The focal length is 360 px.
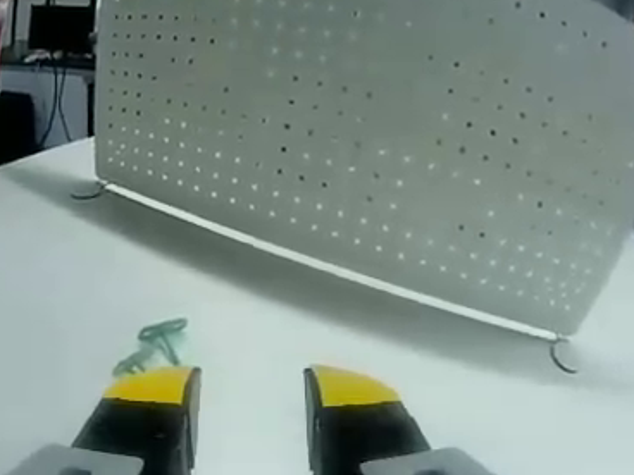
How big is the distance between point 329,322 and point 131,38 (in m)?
0.412

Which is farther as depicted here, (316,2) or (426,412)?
(316,2)

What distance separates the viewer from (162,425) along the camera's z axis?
69mm

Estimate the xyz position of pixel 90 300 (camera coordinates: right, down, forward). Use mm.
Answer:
(-207, 65, 289)

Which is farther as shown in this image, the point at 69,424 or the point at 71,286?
the point at 71,286

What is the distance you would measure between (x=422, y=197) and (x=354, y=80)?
0.136 metres

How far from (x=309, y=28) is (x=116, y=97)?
27.9cm

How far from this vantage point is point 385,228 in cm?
39.0

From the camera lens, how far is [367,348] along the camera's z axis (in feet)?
1.092

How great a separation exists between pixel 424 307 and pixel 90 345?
34.5 centimetres

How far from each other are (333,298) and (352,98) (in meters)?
0.207

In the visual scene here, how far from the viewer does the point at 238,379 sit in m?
0.268

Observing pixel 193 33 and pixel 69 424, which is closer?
pixel 69 424

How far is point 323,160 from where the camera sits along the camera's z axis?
14.77 inches

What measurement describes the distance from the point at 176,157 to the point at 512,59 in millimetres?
399

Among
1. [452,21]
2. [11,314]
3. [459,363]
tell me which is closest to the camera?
[11,314]

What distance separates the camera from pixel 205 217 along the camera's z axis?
448 millimetres

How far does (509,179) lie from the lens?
1.084ft

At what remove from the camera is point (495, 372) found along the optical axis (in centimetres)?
32.9

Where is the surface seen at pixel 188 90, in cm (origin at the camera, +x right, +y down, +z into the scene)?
(-14.5, -17.1, 37.8)

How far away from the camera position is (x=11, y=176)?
17.10 inches

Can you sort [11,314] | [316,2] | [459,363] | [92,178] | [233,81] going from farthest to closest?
[92,178]
[233,81]
[459,363]
[316,2]
[11,314]

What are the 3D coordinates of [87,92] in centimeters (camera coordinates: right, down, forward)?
(-138.3, -88.0, 176.9)
